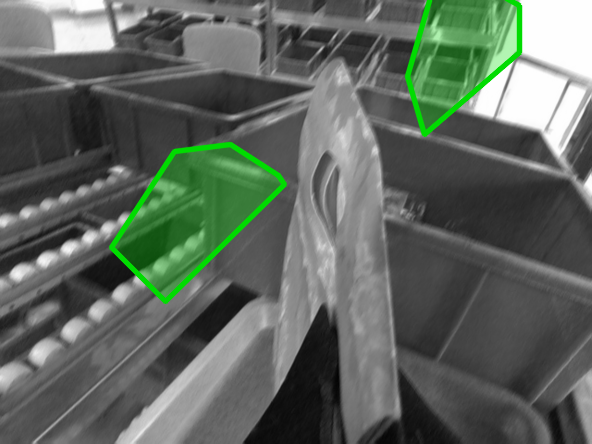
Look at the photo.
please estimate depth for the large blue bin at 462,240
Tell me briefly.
Looks like 0.338 meters.
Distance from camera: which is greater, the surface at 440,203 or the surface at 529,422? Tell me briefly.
The surface at 440,203.
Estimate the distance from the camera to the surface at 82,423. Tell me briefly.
Approximately 0.345 meters.
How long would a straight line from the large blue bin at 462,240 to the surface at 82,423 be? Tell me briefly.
roughly 0.394 meters
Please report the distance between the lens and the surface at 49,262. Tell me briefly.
Estimated at 0.513 meters.
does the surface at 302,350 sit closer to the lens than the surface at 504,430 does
yes
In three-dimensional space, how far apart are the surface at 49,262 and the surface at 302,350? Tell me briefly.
Straight line: 0.564 meters.
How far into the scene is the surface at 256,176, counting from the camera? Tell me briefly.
Around 0.382 meters.
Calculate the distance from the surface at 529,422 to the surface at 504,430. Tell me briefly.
Estimated: 0.026 meters.
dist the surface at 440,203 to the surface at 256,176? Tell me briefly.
roughly 0.413 meters
